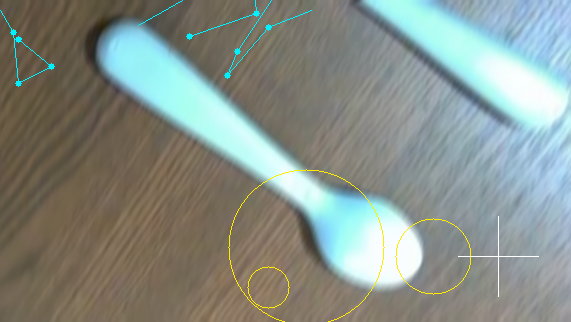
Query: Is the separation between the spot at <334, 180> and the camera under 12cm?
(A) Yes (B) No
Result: (B) No
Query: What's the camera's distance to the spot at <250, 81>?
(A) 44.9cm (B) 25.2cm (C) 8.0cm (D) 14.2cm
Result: (B) 25.2cm
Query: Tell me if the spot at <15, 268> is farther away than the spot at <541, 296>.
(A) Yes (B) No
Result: (B) No
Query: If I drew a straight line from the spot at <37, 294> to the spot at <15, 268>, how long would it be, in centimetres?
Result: 1.5cm
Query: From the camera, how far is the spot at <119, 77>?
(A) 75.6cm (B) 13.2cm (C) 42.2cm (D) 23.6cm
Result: (D) 23.6cm
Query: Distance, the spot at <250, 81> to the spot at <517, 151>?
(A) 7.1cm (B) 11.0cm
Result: (B) 11.0cm
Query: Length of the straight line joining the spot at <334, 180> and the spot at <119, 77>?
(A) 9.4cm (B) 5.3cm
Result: (A) 9.4cm
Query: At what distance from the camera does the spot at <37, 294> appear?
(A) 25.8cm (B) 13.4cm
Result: (A) 25.8cm
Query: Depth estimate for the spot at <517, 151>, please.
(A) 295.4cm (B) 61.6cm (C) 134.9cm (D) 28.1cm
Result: (D) 28.1cm
